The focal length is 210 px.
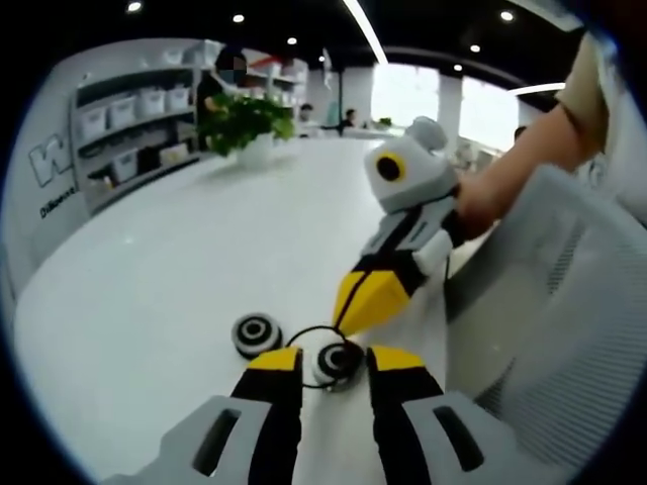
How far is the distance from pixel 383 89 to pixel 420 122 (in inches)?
202.87

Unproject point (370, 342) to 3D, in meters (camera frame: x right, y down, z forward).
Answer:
(0.035, 0.083, 0.176)

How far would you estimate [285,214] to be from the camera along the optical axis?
1.258ft

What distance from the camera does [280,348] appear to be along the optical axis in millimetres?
169

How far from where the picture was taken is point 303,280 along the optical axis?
0.242 meters

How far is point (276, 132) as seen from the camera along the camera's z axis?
0.659 m

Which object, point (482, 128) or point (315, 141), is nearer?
point (315, 141)

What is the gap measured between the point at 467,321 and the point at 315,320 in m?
0.168

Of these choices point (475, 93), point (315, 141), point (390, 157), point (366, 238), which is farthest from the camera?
point (475, 93)

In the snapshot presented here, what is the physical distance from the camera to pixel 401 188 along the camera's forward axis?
175mm

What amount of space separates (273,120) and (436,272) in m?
0.659

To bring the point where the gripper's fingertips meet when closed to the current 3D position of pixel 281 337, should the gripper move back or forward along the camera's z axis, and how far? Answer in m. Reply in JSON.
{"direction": "forward", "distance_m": 0.055}

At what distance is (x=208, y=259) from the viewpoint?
27.2 cm

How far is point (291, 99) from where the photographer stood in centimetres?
328.1

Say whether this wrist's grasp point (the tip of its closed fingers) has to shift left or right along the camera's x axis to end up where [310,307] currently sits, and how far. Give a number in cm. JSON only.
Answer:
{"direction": "left", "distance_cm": 2.3}

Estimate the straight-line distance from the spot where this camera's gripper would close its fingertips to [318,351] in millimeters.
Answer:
42

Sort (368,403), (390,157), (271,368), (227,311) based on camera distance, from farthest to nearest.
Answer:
(227,311) → (390,157) → (368,403) → (271,368)

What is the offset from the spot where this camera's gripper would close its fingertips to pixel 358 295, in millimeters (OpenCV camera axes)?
(14, -28, 20)

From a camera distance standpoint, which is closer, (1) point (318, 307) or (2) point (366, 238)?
(1) point (318, 307)

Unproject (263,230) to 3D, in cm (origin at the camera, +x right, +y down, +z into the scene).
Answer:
(-10.9, -2.8, 33.5)

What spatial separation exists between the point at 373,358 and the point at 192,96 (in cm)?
267.9

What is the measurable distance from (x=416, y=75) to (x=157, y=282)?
5.464 metres

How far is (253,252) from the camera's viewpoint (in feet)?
0.941

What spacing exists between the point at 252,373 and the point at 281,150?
1.193 meters

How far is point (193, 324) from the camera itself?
18.0 centimetres

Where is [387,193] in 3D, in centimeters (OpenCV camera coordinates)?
(5.2, -5.0, 18.8)

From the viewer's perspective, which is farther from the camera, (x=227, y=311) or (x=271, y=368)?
(x=227, y=311)
